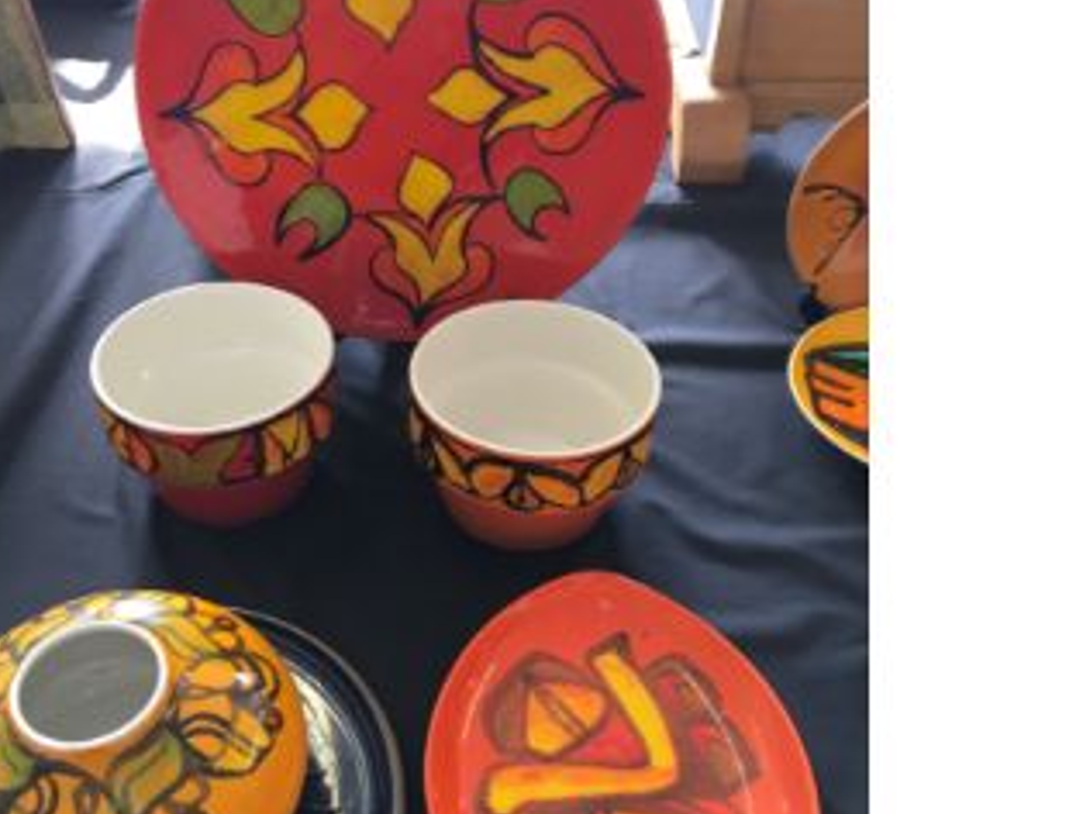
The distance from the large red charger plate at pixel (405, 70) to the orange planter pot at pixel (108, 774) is 483 millimeters.
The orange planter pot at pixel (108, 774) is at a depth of 585 millimeters.
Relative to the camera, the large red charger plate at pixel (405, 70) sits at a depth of 825 millimeters.
